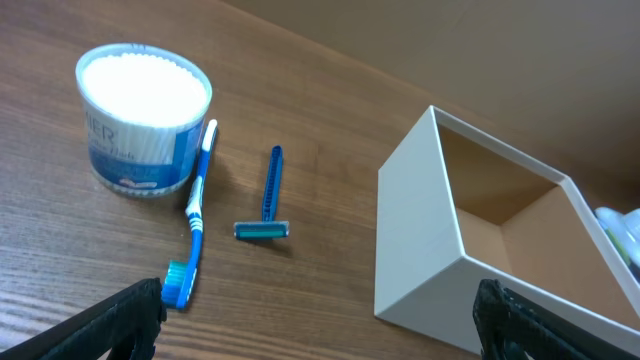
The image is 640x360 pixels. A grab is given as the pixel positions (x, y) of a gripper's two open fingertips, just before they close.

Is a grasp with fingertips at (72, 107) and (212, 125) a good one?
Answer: Yes

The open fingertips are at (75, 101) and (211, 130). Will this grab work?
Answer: Yes

